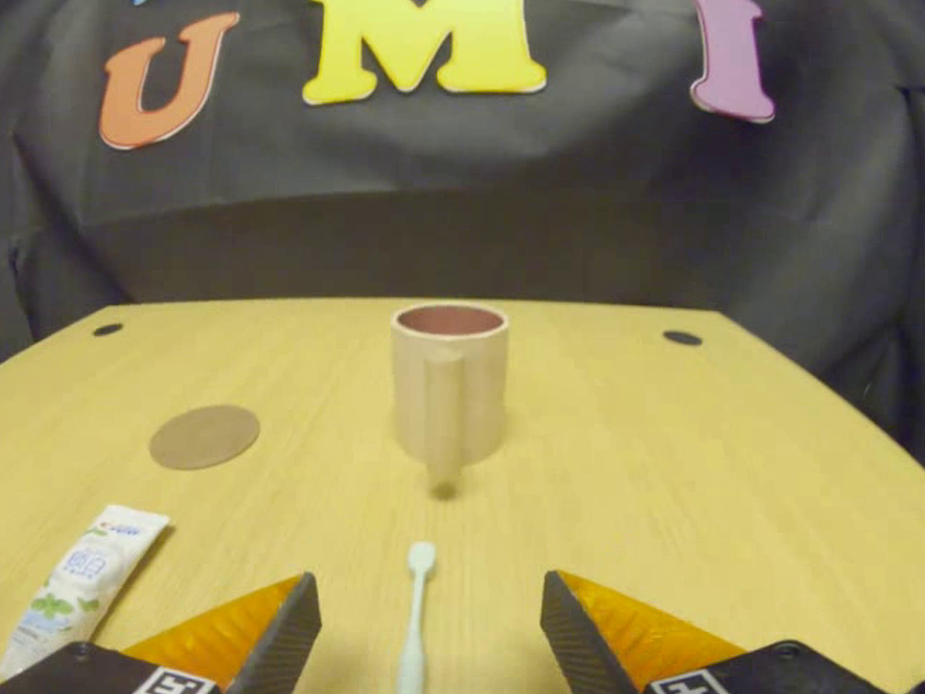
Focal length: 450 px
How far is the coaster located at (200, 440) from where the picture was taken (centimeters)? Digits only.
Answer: 32.1
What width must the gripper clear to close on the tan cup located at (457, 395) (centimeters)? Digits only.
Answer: 7.2
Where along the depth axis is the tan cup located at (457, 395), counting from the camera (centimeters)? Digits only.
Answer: 25.4
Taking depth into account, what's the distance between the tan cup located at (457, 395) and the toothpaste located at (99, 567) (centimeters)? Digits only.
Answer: 22.8
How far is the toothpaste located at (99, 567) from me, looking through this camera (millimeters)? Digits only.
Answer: 164
